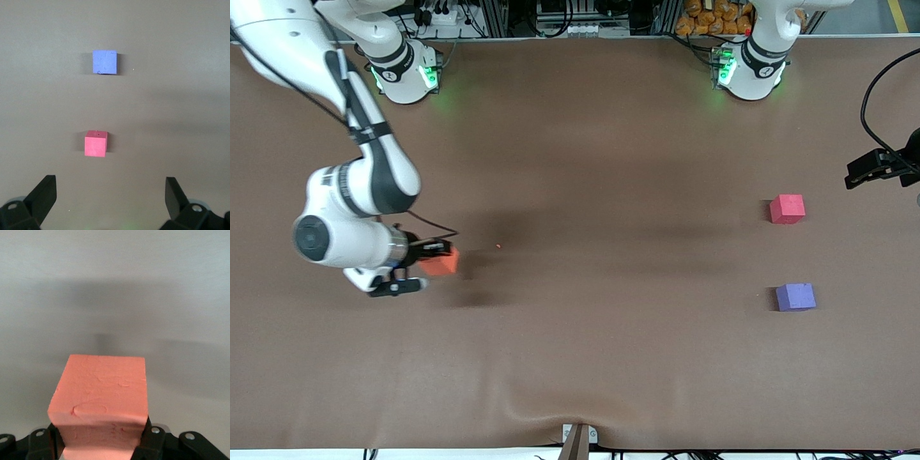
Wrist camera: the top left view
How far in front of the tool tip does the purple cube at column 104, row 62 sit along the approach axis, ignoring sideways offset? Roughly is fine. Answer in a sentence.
The approach depth from the fingertips to the purple cube at column 104, row 62 is about 34 cm.
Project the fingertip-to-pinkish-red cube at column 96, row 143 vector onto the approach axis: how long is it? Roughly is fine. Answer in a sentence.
Along the tool axis, the pinkish-red cube at column 96, row 143 sits beyond the tool tip by 37 cm.
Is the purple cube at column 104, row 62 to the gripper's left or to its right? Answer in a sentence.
In the photo, the purple cube at column 104, row 62 is found to the left of the gripper.
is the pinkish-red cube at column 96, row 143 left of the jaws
yes
